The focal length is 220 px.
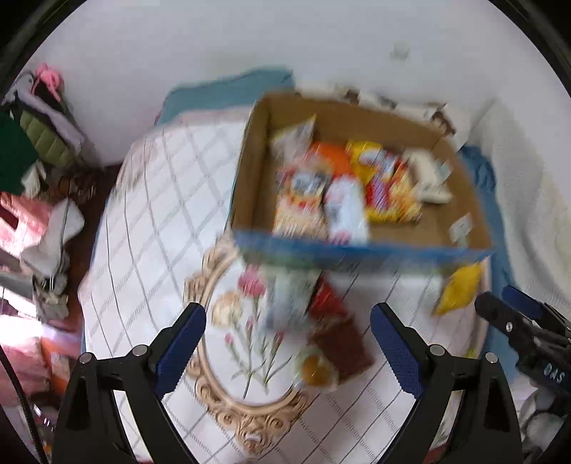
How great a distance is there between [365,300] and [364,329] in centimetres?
4.1

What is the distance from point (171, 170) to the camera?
0.34m

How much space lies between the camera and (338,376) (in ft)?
0.82

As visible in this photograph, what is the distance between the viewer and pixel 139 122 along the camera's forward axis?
107.9cm

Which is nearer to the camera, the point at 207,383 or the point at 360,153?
the point at 207,383

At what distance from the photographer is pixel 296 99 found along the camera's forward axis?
11.25 inches

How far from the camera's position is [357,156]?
34.0cm

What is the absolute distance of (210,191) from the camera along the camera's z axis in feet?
1.05

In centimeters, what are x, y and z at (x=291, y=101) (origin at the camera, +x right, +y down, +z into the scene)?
(0.6, -21.7, 29.0)

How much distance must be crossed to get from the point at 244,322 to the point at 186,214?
18.0 cm

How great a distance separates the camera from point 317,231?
0.28m

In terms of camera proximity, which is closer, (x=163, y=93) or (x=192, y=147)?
(x=192, y=147)

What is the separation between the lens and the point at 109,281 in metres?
0.26

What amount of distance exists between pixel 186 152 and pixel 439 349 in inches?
17.06

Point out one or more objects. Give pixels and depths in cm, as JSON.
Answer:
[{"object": "dark brown packet", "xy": [342, 346], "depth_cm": 26.3}, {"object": "pale packet", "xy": [291, 299], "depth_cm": 27.6}, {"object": "panda-print packet", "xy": [303, 203], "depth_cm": 27.6}, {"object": "white quilted cover", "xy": [160, 200], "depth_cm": 31.5}]

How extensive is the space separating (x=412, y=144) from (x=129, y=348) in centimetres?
58.4

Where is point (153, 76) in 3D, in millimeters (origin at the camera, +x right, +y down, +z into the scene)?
(-751, -929, 793)

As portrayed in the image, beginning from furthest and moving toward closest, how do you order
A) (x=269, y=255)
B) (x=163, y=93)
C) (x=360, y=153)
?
(x=163, y=93) → (x=360, y=153) → (x=269, y=255)
